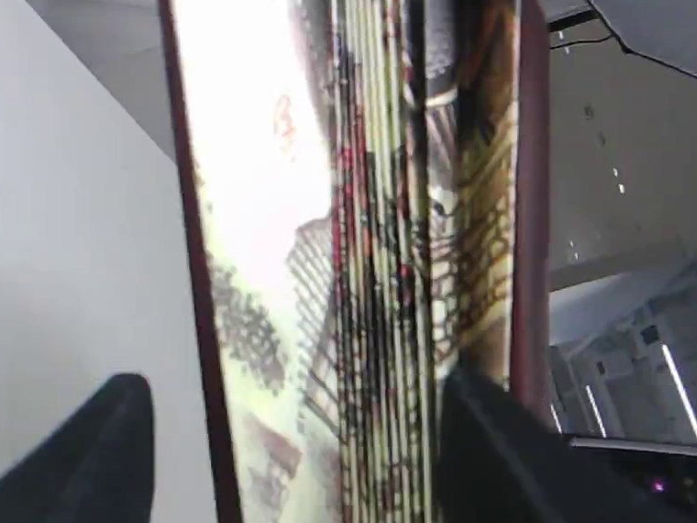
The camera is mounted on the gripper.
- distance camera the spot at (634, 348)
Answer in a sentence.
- From the viewpoint of this photo, the spot at (634, 348) is 19.6 feet away.
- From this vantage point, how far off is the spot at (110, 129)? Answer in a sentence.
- Measured from the camera, the spot at (110, 129) is 1.8 feet away.
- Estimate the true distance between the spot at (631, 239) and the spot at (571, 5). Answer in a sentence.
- In the real scene, the spot at (631, 239) and the spot at (571, 5) are separated by 11.6 feet, point to point.
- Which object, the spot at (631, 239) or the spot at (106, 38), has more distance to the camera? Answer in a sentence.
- Of the spot at (631, 239) and the spot at (106, 38), the more distant from the viewpoint is the spot at (631, 239).
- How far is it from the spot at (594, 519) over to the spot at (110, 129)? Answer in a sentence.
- A straight line from the spot at (594, 519) to the spot at (110, 129) would be 1.7 feet long.
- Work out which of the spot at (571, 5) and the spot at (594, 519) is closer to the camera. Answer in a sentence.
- Comparing how far the spot at (571, 5) and the spot at (594, 519) are from the camera, the nearer is the spot at (594, 519).
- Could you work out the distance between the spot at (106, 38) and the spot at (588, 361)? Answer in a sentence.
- The direct distance between the spot at (106, 38) and the spot at (588, 361) works out to 16.5 feet.
